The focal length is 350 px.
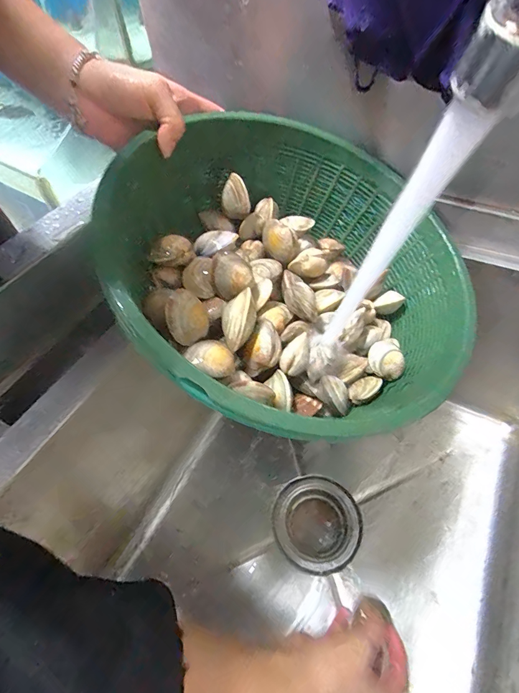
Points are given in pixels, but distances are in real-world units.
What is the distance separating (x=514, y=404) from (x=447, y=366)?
0.952ft

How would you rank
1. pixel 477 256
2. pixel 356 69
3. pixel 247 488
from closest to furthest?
1. pixel 356 69
2. pixel 477 256
3. pixel 247 488

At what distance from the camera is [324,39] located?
296 millimetres

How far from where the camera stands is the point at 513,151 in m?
0.291

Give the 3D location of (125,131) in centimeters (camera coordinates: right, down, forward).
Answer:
(-11.1, -17.7, 28.6)

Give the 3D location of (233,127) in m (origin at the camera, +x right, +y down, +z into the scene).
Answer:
(-0.025, -0.206, 0.327)

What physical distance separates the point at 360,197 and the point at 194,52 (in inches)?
9.09

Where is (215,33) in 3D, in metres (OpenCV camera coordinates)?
(-0.043, -0.310, 0.343)

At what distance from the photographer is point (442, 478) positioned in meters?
0.472

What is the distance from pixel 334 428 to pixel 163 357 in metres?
0.107

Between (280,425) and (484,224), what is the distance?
30.4cm

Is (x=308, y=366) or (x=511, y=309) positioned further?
(x=511, y=309)

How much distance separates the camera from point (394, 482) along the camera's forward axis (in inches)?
18.78

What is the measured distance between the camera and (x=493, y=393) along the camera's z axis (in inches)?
18.72

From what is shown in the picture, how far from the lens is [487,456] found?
18.73 inches

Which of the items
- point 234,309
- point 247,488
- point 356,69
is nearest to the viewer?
point 234,309

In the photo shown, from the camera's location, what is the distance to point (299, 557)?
0.433 m

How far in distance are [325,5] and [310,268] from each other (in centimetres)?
20.6

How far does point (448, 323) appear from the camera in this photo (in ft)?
0.955

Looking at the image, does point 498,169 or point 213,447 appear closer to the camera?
point 498,169

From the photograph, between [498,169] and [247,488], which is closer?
[498,169]

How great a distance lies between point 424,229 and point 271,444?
0.345 m

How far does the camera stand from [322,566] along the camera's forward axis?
426 mm
